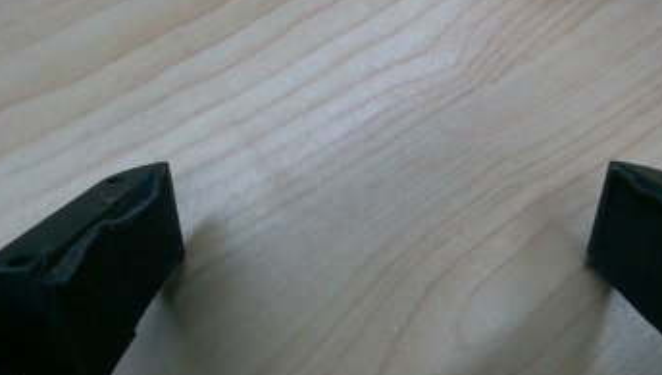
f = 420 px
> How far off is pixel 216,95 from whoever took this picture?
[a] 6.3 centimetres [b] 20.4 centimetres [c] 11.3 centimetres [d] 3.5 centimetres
c
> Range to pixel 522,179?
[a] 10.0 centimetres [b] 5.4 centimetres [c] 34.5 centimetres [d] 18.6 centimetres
a
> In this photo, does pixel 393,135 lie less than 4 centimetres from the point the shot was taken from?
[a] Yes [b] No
b
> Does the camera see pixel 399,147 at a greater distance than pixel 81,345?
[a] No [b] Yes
b
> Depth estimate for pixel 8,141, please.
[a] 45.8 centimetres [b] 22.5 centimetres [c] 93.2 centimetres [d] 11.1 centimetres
d
